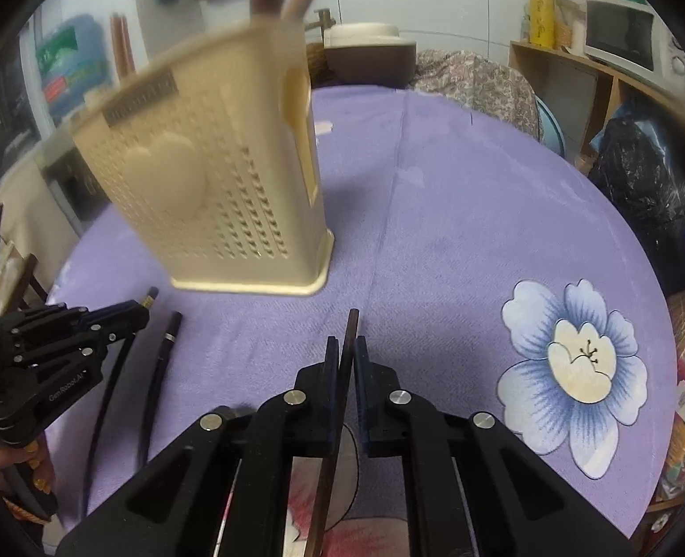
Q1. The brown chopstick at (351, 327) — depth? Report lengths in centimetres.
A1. Approx. 14.9 centimetres.

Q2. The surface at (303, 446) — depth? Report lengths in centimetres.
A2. Approx. 6.4 centimetres.

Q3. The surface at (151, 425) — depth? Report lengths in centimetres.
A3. Approx. 12.3 centimetres.

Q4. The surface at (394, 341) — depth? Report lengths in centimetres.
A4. Approx. 14.9 centimetres.

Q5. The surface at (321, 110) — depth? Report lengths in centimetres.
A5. Approx. 40.8 centimetres.

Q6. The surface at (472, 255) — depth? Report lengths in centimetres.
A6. Approx. 18.0 centimetres.

